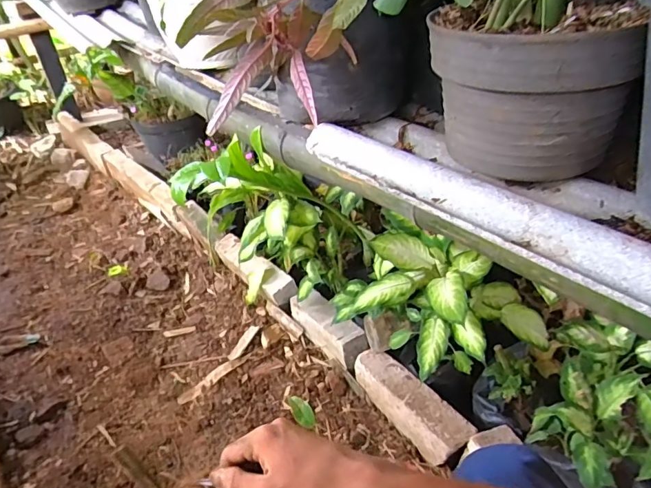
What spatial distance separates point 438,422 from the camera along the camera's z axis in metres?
0.924

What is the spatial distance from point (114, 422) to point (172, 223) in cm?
79.6

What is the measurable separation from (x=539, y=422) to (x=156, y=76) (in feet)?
3.822

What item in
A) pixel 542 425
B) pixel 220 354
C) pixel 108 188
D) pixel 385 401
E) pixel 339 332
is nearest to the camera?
pixel 542 425

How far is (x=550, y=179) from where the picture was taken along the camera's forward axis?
0.438m

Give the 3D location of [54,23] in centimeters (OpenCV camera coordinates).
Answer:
(-97.4, -79.2, 169.1)

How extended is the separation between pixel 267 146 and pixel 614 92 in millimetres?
571

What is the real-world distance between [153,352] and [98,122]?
170.2 centimetres

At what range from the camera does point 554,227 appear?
382mm

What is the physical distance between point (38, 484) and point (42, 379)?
0.320m

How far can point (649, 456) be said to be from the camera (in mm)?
710

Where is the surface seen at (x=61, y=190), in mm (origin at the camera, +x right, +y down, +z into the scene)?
(-1141, -233, 2045)

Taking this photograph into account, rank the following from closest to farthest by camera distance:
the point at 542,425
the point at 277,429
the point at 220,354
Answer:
the point at 277,429 < the point at 542,425 < the point at 220,354

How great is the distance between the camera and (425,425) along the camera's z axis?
36.67 inches

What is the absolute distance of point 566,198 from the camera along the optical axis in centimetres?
43.5

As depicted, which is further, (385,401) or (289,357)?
(289,357)

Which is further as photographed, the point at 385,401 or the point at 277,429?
the point at 385,401

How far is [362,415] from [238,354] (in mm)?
393

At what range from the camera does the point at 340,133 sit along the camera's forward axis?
591 mm

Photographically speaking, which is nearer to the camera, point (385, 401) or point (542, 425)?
point (542, 425)

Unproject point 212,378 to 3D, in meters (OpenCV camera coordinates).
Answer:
(-0.296, 0.354, 1.234)

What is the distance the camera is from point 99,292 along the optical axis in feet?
5.035

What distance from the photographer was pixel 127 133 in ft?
8.161
